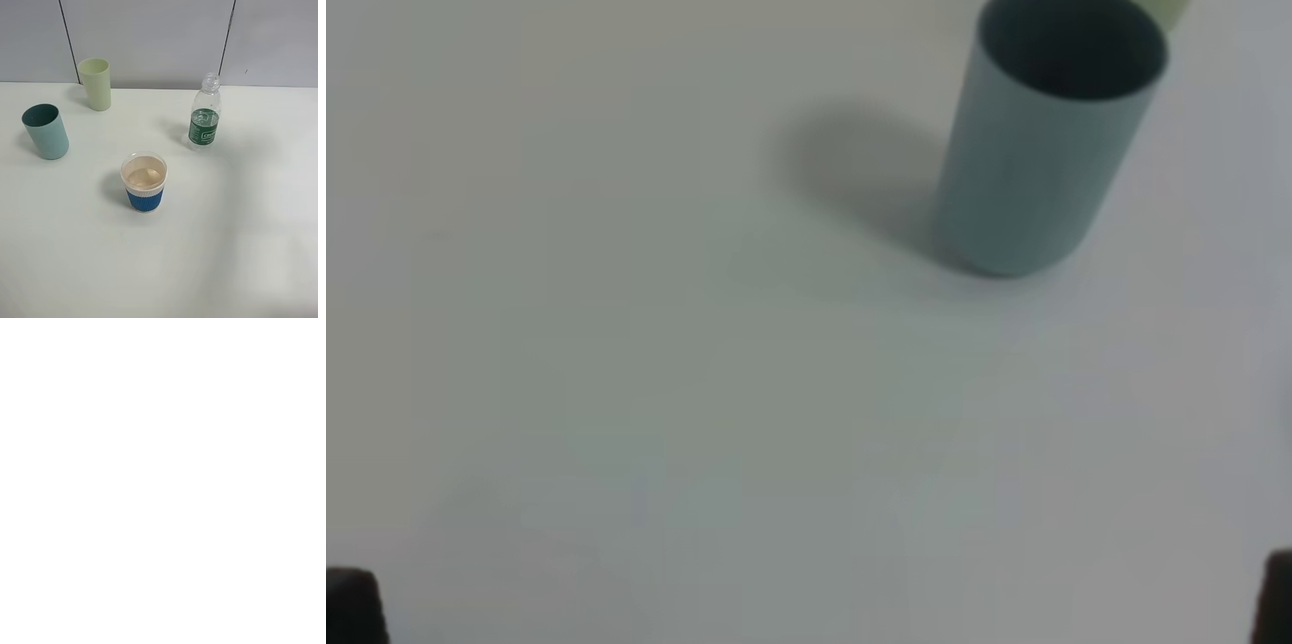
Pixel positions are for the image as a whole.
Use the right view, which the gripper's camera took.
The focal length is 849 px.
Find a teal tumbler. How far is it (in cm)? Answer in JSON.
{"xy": [1048, 127], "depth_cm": 31.7}
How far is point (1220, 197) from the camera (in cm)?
41.4
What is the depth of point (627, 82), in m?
0.460
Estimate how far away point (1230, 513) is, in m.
0.316
